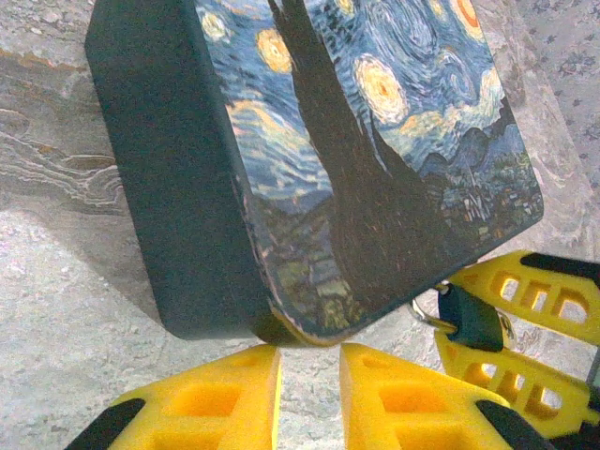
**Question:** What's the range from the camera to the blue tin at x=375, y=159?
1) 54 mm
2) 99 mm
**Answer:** 2

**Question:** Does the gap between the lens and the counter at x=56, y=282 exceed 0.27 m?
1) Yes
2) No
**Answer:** 2

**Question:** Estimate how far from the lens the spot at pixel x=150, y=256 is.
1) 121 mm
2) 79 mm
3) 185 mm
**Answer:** 1

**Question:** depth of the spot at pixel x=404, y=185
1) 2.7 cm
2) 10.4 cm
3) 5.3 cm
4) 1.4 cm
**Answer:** 2

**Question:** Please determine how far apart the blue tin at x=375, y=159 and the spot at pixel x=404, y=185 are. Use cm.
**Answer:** 1.2 cm

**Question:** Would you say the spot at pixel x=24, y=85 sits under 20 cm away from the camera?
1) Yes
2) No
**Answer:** 1

